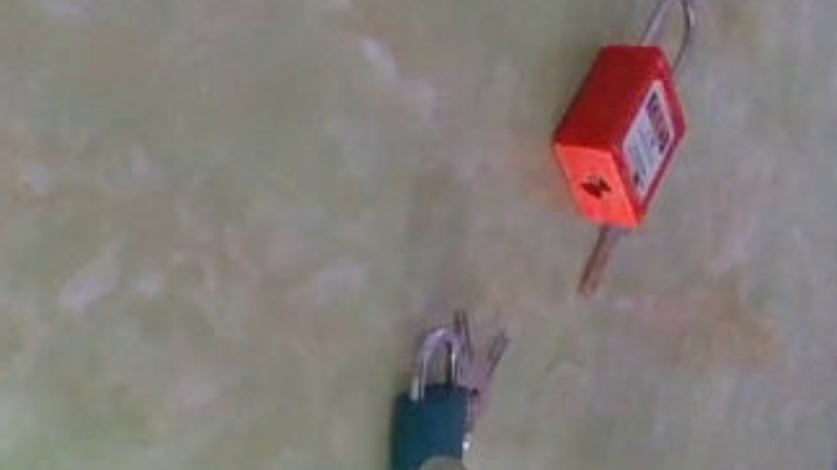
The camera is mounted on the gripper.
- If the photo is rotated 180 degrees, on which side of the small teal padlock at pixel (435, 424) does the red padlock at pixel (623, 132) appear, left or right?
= left
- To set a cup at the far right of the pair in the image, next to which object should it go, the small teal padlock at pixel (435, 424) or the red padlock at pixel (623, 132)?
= the red padlock
